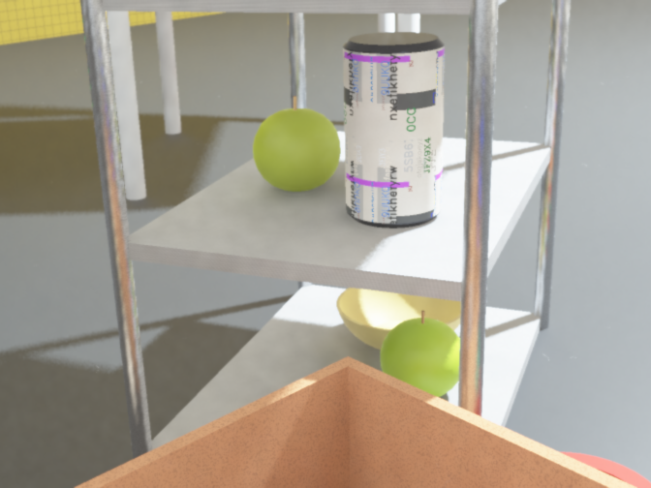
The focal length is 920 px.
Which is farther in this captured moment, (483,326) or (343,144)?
(343,144)

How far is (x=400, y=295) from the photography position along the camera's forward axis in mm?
865

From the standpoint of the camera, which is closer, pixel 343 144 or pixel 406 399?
pixel 406 399

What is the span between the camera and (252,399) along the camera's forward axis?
735 millimetres

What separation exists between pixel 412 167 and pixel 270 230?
0.341ft

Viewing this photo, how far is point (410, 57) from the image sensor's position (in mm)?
579

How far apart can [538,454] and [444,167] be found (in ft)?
1.09

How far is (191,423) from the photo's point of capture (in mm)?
703

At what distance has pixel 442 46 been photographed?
0.60m

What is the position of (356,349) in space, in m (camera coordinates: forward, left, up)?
(0.813, -0.028, -0.092)

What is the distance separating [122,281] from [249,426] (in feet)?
0.52

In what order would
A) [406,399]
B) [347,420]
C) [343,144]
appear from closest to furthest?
[406,399] → [347,420] → [343,144]

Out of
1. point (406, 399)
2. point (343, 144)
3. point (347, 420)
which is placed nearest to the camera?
point (406, 399)

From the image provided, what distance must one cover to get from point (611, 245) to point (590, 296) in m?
0.15

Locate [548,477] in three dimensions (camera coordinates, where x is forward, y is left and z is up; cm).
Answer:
(46.6, -11.2, -11.7)

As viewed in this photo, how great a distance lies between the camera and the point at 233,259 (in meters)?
0.58

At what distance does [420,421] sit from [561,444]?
20.9 cm

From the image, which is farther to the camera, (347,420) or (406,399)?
(347,420)

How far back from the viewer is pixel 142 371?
644 millimetres

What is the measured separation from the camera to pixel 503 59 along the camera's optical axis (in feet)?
7.34

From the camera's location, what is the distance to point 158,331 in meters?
0.88

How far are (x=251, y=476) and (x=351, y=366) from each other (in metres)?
0.09

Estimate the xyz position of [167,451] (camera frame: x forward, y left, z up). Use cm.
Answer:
(47.5, 8.2, -10.8)
